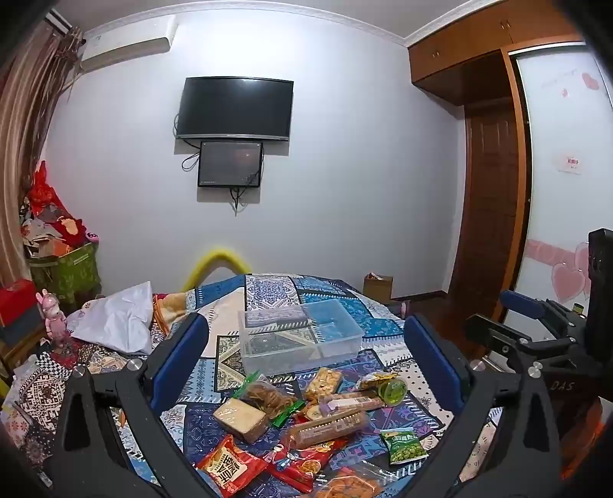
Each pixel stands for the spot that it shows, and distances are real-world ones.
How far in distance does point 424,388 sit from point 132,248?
5.711 ft

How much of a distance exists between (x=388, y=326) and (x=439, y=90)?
211.4 centimetres

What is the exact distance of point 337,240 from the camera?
1710 millimetres

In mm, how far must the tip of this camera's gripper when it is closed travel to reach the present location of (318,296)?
655

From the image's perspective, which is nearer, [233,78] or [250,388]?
[250,388]

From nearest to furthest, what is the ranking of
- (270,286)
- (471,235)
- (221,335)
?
(221,335), (270,286), (471,235)

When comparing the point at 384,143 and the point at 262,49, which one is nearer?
the point at 262,49

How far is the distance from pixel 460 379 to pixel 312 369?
0.446 m

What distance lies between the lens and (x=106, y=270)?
4.136 feet

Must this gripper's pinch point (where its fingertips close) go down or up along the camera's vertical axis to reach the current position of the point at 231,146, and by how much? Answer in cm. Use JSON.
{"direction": "up", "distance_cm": 64.4}

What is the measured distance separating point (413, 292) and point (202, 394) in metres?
2.116

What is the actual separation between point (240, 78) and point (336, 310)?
1464 millimetres

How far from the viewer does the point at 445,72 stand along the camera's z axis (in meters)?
1.182

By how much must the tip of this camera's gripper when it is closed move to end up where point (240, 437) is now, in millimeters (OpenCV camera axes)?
(-101, 252, 127)

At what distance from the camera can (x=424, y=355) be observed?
93 mm

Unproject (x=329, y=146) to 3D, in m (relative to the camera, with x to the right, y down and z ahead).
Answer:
(0.158, -0.701, 1.528)

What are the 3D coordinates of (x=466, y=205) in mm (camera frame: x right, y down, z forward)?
(1540, -404, 1866)

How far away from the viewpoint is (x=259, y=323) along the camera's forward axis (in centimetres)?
60.7

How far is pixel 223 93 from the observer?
1181 millimetres

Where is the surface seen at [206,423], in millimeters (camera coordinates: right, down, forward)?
(-170, 299, 288)

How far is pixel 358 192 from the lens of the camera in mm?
1666

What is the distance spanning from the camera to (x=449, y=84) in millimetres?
1343

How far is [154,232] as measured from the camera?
1.333m

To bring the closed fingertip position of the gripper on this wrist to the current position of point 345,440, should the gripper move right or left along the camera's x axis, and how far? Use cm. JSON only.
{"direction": "right", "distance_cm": 5.6}

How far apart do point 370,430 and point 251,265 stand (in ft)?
4.573

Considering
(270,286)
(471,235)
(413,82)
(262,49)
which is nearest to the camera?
(270,286)

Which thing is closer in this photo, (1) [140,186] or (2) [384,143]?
(1) [140,186]
